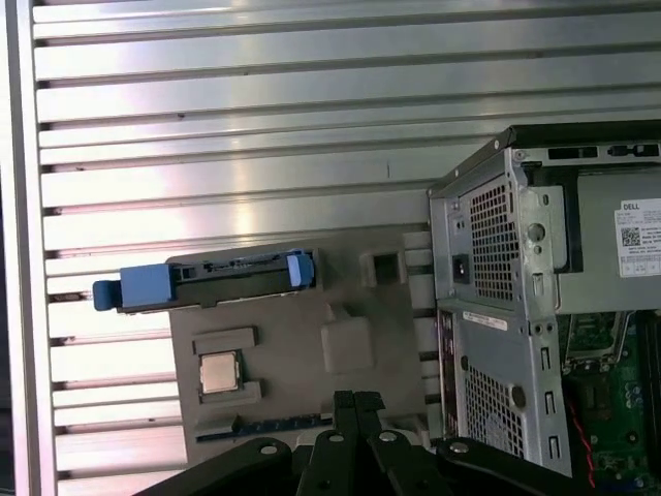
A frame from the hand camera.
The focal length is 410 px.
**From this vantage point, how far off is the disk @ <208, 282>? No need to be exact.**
From where the picture was taken, the disk @ <208, 282> is about 22 centimeters away.

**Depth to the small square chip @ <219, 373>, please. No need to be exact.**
In camera coordinates, the small square chip @ <219, 373> has a depth of 36 centimeters.

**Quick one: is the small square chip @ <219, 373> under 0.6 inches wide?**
Nope.

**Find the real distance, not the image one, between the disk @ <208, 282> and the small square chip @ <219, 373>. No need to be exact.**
The straight-line distance between the disk @ <208, 282> and the small square chip @ <219, 373> is 16 centimeters.

